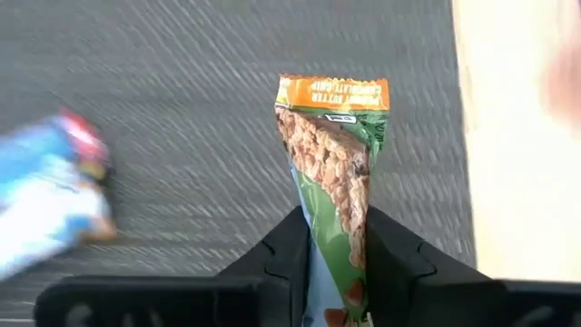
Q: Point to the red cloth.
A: I can't spot any red cloth.
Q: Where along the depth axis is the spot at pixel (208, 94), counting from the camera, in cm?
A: The depth is 17.3 cm.
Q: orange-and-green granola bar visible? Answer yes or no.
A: yes
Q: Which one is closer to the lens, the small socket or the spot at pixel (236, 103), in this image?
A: I can't spot any small socket.
